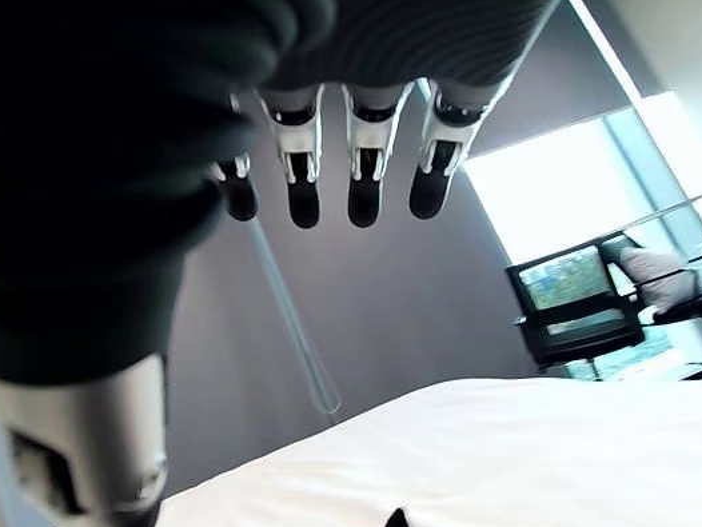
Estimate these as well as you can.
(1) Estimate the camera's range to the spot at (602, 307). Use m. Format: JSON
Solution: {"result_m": 2.063}
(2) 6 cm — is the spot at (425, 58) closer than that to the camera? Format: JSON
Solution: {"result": false}
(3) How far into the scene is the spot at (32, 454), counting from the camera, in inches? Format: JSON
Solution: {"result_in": 3.3}
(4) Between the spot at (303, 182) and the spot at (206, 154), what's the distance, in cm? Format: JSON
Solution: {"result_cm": 14.0}
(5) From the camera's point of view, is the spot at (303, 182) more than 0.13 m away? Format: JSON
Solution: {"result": true}
